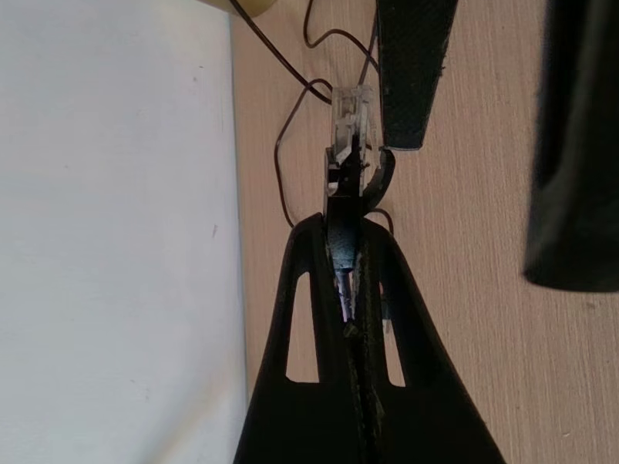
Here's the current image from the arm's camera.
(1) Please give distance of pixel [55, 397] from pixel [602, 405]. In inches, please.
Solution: 16.0 inches.
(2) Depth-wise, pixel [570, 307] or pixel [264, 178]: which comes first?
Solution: Pixel [570, 307].
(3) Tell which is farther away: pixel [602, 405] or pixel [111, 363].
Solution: Pixel [111, 363].
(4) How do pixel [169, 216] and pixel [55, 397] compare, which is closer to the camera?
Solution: Pixel [55, 397].
